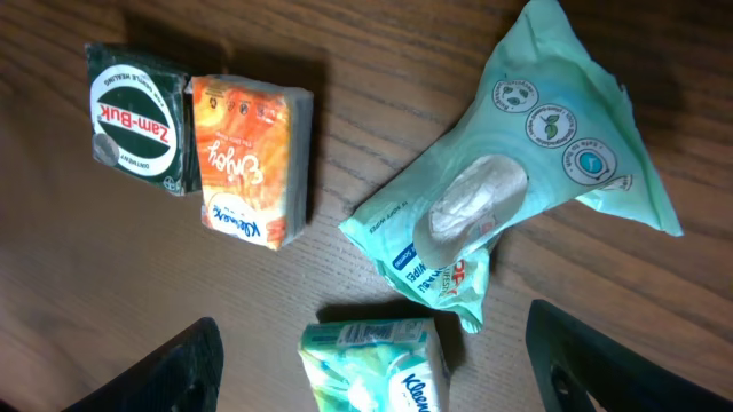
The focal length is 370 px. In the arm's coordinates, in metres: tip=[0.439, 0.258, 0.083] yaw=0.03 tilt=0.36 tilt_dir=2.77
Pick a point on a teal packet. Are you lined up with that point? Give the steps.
Teal packet: pixel (541, 149)
Where the gripper would land: (407, 260)
Error right in the picture ~ 0.040 m
Error up in the picture ~ 0.045 m
Picture right, in the arm's axes = (cos(yaw), sin(yaw)) = (cos(0.03), sin(0.03)) = (1.000, 0.030)
Picture up, in the arm's axes = (-sin(yaw), cos(yaw)) = (-0.030, 1.000)
Move = error right * picture right + error up * picture up = 0.040 * (1.000, 0.030) + 0.045 * (-0.030, 1.000) = (0.039, 0.046) m
Goal = tip + move = (0.439, 0.258) + (0.039, 0.046) = (0.478, 0.304) m
Length of the move = sqrt(0.039**2 + 0.046**2) = 0.060 m
Lined up (within 0.02 m)? 0.060 >= 0.02, so no
